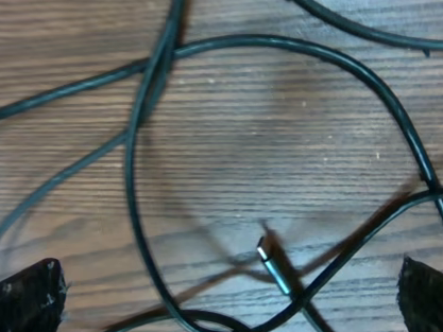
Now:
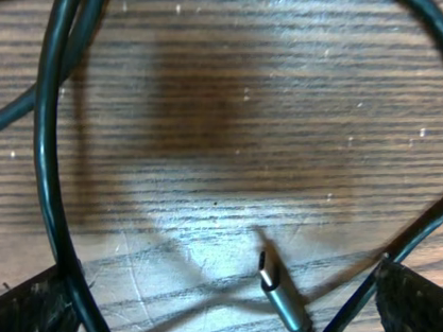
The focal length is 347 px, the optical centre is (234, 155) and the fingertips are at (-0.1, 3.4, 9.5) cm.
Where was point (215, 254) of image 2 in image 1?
[237, 236]
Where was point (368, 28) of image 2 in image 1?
[330, 88]
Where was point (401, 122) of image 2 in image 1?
[361, 148]
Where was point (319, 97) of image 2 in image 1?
[301, 132]
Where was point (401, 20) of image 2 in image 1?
[352, 82]
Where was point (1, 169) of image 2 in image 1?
[111, 174]
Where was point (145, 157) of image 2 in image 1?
[192, 169]
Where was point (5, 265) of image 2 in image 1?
[111, 234]
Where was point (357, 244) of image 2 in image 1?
[336, 234]
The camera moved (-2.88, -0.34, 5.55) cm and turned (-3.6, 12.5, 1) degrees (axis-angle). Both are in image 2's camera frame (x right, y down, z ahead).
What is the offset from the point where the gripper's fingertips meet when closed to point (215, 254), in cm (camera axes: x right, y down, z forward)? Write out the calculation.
Match in image 1: (237, 236)
Lens distortion: small
Corrected for the turn = (237, 236) rotated by (3.6, -12.5, -1) degrees = (162, 215)
Shift in x = 162 − 215 = -53 px
Pixels from centre = 162 − 234 = -72 px
Depth = (focal length × move right − pixels from centre × move ahead) / shift = (347 × (-2.88) − (-72) × 5.55) / (-53) = (-999.36 − (-399.6)) / (-53) = -599.76 / (-53) = 11.3 cm
Right of the camera = (x − centre x) × depth / focal length = (215 − 234) × 11.3 / 347 = -0.6 cm
Down from the camera = (y − centre y) × depth / focal length = (254 − 155) × 11.3 / 347 = 3.2 cm
Offset = (right, down, depth) − fingertips = (-0.6, 3.2, 11.3) − (-0.1, 3.4, 9.5) = (-0.5, -0.2, 1.8) cm
Between the fingers? no
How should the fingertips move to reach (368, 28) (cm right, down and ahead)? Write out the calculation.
Match in image 1: (330, 88)
Lens distortion: small
Corrected for the turn = (330, 88) rotated by (3.6, -12.5, -1) degrees = (251, 67)
Shift in x = 251 − 368 = -117 px
Pixels from centre = 251 − 234 = 17 px
Depth = (focal length × move right − pixels from centre × move ahead) / shift = (347 × (-2.88) − 17 × 5.55) / (-117) = (-999.36 − 94.35) / (-117) = -1093.71 / (-117) = 9.3 cm
Right of the camera = (x − centre x) × depth / focal length = (368 − 234) × 9.3 / 347 = 3.6 cm
Down from the camera = (y − centre y) × depth / focal length = (28 − 155) × 9.3 / 347 = -3.4 cm
Offset = (right, down, depth) − fingertips = (3.6, -3.4, 9.3) − (-0.1, 3.4, 9.5) = (3.7, -6.8, -0.2) cm
Between the fingers? no
